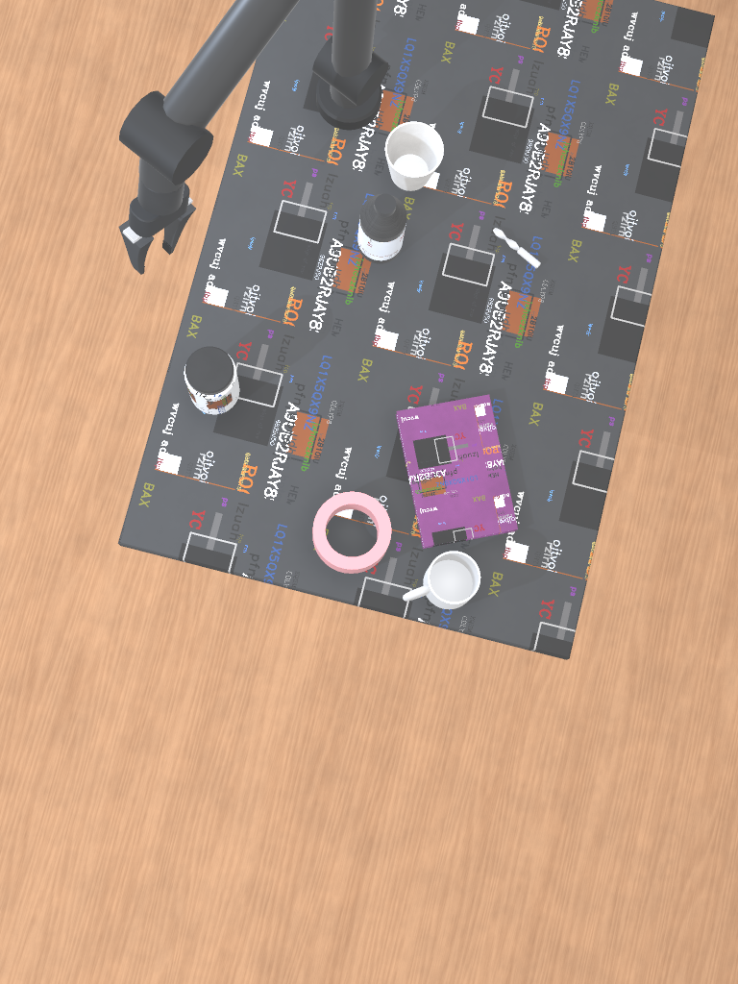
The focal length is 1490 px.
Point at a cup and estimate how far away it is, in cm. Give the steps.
Location: (413, 155)
Edges: (407, 122), (423, 185)
Span in the image = sqrt((423 - 407)**2 + (185 - 122)**2) = 65 px
Real span ~ 9.4 cm
Depth = focal length * real span / span in the image = 1490 * 9.4 / 65 = 215.5 cm
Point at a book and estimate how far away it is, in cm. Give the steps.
Location: (455, 471)
Edges: (442, 402), (470, 539)
Span in the image = sqrt((470 - 442)**2 + (539 - 402)**2) = 140 px
Real span ~ 20.4 cm
Depth = focal length * real span / span in the image = 1490 * 20.4 / 140 = 217.1 cm
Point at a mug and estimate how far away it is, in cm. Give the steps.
Location: (449, 580)
Edges: (427, 570), (465, 602)
Span in the image = sqrt((465 - 427)**2 + (602 - 570)**2) = 50 px
Real span ~ 7.2 cm
Depth = focal length * real span / span in the image = 1490 * 7.2 / 50 = 214.6 cm
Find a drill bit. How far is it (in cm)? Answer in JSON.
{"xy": [518, 249], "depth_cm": 223.7}
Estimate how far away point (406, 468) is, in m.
2.181
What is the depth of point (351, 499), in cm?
212.2
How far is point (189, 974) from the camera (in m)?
2.829
